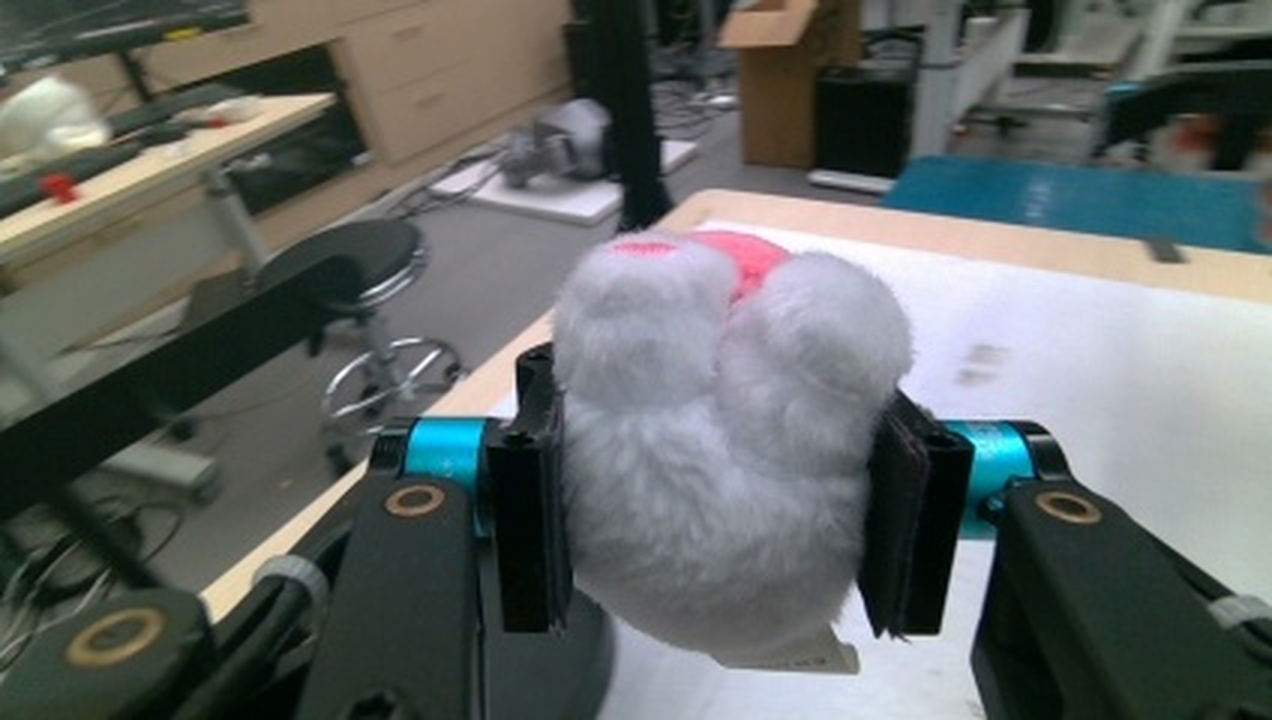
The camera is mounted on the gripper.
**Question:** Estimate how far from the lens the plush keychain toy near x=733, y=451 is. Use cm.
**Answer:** 7.9 cm

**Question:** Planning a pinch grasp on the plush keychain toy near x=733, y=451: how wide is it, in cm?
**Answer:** 3.9 cm

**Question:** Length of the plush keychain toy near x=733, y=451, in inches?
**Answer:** 2.3 in

